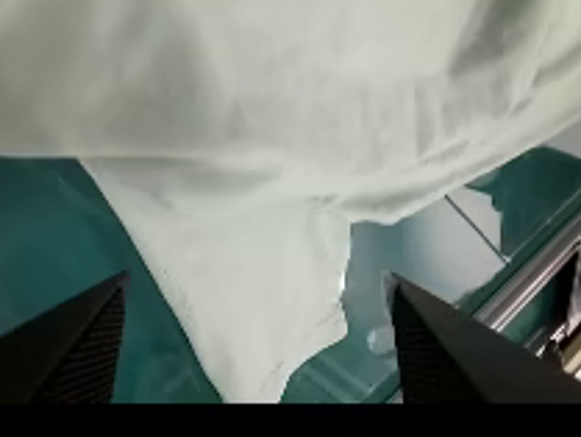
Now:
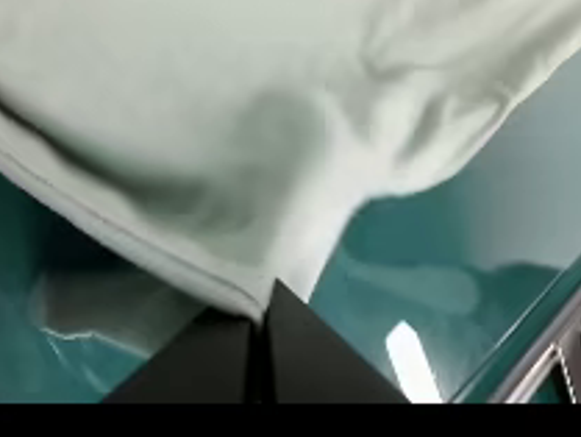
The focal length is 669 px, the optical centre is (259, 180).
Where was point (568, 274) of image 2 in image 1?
out of view
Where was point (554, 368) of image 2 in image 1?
[573, 257]
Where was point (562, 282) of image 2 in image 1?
out of view
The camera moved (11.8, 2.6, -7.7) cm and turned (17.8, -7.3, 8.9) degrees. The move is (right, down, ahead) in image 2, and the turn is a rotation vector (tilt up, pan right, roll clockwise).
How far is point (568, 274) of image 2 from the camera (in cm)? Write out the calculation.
Same point in image 1: out of view, so can't triangulate
Depth ≈ 63.0 cm
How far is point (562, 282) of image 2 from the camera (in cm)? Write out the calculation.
Same point in image 1: out of view, so can't triangulate
Depth ≈ 62.6 cm
